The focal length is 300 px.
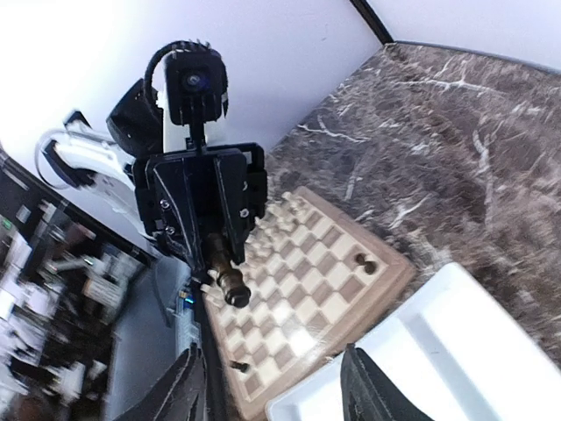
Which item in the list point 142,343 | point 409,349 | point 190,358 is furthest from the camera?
point 142,343

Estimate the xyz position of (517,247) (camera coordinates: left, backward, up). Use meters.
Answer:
(-0.254, -0.238, -0.038)

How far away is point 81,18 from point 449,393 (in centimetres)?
97.5

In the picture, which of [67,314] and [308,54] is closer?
[308,54]

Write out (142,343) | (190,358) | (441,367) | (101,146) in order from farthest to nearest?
(142,343) → (101,146) → (441,367) → (190,358)

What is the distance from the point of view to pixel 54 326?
265.6 cm

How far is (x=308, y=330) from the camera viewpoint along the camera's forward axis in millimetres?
352

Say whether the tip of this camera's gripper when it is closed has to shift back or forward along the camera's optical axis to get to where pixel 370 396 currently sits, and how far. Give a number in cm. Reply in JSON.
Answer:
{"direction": "back", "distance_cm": 2.5}

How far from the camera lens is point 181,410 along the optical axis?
7.3 cm

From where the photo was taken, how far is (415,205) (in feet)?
1.222

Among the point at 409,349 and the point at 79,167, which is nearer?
the point at 409,349

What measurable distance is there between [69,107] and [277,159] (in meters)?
0.584

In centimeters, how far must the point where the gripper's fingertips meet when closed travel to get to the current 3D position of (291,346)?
28.8

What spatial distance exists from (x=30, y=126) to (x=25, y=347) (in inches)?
125.91

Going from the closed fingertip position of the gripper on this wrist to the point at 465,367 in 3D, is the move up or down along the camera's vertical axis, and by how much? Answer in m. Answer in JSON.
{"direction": "down", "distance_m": 0.094}

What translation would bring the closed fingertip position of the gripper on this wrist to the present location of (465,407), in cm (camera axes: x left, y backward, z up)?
(-17.2, -9.7, -12.4)

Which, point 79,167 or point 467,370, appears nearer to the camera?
point 467,370

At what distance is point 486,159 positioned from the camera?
0.319 metres

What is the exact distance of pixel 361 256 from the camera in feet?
1.183

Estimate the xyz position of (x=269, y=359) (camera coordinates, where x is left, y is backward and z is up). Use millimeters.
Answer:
(4, -364, -195)

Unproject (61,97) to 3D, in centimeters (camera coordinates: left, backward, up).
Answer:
(56.4, -62.8, 30.3)

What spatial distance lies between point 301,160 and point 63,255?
1.081 metres

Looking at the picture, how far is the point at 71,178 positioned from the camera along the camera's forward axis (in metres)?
0.429

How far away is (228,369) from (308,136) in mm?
530

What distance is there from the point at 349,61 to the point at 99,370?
1.227 m

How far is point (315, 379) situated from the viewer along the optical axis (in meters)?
0.292

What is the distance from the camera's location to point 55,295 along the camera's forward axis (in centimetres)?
284.3
